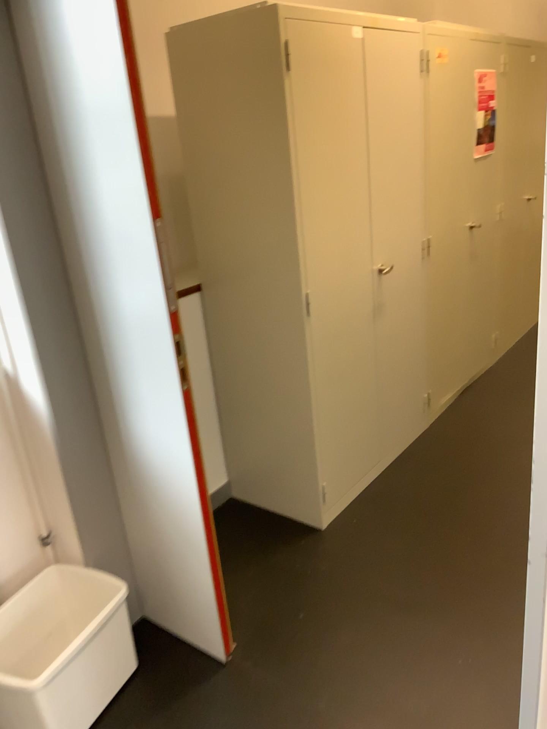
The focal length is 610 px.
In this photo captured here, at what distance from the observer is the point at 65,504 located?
186 centimetres

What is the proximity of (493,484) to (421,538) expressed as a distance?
51 cm

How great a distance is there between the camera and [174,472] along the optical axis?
167 cm

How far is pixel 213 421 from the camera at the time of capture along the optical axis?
8.55 ft

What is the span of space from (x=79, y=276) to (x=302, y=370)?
0.92m

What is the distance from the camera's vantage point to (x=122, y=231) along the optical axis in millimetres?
1480

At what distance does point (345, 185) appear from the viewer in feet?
7.41

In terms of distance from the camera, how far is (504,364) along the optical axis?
4031 mm

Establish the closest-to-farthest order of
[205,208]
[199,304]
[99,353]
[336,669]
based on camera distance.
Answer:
[99,353], [336,669], [205,208], [199,304]

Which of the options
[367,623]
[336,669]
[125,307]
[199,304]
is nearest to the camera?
[125,307]

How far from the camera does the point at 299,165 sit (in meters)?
2.09

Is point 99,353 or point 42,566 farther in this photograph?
point 42,566

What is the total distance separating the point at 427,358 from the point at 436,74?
1352 mm

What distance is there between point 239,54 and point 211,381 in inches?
48.5

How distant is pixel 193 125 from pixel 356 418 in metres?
1.33

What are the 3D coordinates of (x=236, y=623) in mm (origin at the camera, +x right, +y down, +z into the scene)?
(-120, 899, 2053)

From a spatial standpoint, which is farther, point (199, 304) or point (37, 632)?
point (199, 304)

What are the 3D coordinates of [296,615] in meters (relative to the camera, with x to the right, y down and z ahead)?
(0.08, 0.87, 2.06)

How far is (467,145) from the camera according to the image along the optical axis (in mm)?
3170

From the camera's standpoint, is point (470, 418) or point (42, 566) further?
point (470, 418)

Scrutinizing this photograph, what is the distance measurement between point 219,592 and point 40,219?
1272mm

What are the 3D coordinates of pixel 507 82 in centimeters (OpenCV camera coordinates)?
(139, -162, 361)

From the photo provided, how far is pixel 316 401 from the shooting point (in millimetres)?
2295
